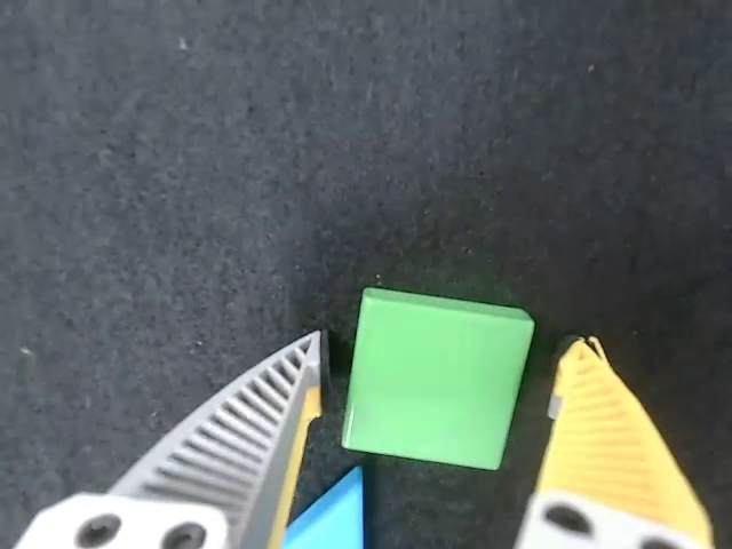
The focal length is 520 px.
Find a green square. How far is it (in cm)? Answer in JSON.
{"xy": [438, 363], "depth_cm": 11.7}
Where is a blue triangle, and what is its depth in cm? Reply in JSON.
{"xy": [332, 525], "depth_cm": 13.2}
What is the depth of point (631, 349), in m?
0.129
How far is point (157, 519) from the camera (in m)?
0.070
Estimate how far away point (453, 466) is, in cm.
13.9
